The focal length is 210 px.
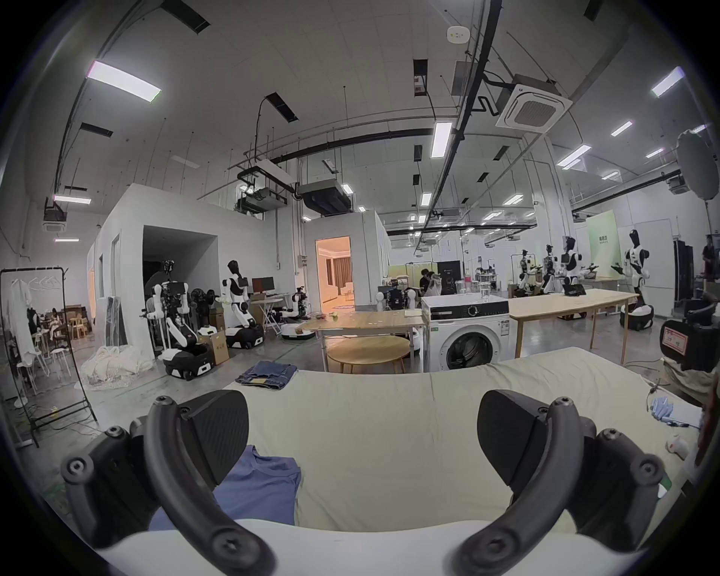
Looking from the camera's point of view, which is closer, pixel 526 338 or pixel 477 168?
pixel 526 338

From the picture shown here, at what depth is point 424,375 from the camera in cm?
97.4

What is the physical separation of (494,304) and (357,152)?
22.176ft

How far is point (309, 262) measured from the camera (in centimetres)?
668.9

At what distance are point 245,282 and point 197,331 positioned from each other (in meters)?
1.288

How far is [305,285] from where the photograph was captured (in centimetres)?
664.6

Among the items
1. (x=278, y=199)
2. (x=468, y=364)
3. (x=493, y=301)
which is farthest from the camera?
(x=278, y=199)

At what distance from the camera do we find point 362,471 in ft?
1.368

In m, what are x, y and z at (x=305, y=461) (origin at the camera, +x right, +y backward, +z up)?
(-0.152, -0.454, -0.479)

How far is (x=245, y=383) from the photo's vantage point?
89.9 cm

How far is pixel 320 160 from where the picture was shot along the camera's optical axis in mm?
6375

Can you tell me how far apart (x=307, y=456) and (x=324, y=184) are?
5.509 metres

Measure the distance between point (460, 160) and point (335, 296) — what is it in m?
6.872

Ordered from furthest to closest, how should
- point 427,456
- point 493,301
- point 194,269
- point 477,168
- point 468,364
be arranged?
point 477,168, point 194,269, point 468,364, point 493,301, point 427,456

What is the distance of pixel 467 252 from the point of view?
7584 millimetres

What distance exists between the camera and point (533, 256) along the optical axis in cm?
520.0

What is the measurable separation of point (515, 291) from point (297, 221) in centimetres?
710.4

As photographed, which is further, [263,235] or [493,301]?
[263,235]

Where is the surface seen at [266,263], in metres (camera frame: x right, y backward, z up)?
(-2.748, -5.865, 0.749)

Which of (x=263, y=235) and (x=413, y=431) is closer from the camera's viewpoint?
(x=413, y=431)

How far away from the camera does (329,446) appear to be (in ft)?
1.710

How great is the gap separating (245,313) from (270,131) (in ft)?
15.846

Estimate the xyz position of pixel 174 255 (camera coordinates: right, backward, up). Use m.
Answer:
(-5.191, -4.445, 0.912)
